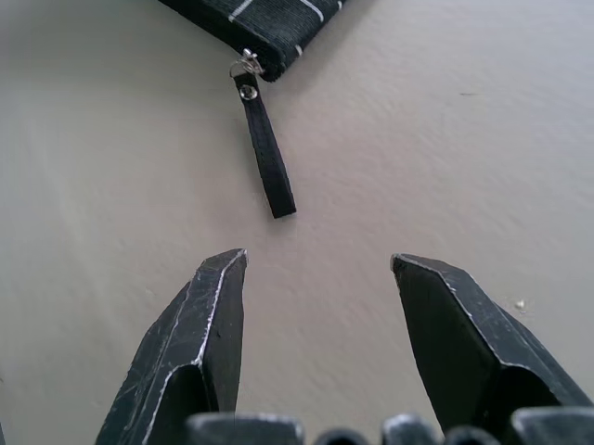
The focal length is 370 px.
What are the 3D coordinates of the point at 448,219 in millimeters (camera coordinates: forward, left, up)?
(143, -61, 1)

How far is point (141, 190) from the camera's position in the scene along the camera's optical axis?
0.539ft

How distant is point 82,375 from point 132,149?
0.099 meters

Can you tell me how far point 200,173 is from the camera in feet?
0.535

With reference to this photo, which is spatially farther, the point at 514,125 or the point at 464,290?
the point at 514,125

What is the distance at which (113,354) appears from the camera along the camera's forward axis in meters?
0.139

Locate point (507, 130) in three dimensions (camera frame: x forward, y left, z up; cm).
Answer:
(15.3, -9.1, 3.9)

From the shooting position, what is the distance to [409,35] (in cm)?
17.7

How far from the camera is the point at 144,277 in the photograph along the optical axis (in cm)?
15.0

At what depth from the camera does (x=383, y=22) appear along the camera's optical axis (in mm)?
182

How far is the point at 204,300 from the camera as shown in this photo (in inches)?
2.70

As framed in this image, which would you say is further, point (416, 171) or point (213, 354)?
point (416, 171)

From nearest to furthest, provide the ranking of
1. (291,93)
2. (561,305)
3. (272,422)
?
(272,422) < (561,305) < (291,93)

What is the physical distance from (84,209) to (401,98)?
15.2 centimetres

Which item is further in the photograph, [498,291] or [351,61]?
[351,61]

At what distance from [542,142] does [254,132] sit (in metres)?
0.120

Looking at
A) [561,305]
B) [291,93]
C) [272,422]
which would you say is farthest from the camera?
[291,93]

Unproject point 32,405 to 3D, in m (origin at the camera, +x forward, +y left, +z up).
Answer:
(0.132, 0.096, -0.067)

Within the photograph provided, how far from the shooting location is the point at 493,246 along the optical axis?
0.138 metres

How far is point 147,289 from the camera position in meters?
0.148

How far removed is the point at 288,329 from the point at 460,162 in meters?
0.098

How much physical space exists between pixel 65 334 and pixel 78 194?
0.063 meters

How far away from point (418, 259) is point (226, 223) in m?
0.087
